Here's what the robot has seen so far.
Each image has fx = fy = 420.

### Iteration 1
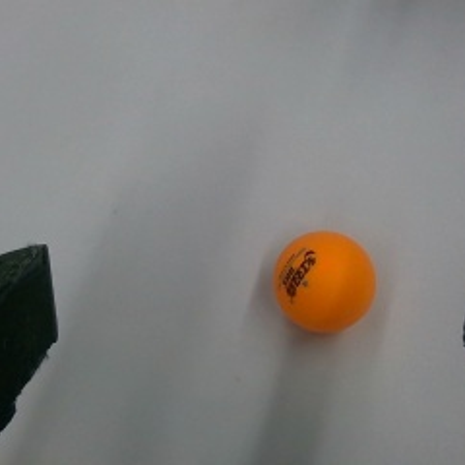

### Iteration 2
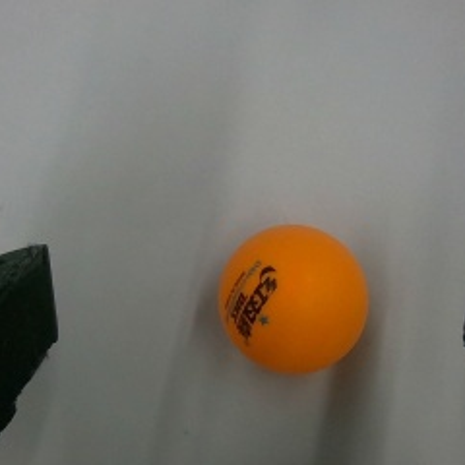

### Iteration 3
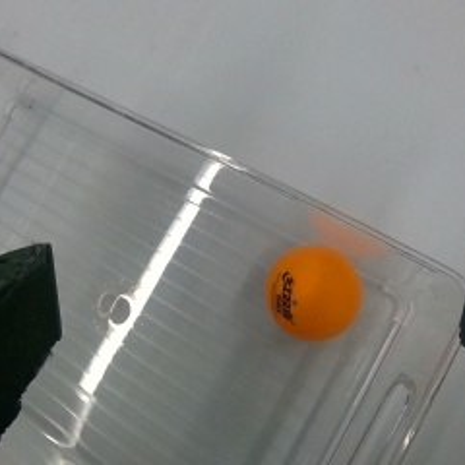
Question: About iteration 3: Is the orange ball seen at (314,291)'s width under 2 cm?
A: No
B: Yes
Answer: A

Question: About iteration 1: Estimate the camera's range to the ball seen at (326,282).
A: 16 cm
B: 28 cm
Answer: A

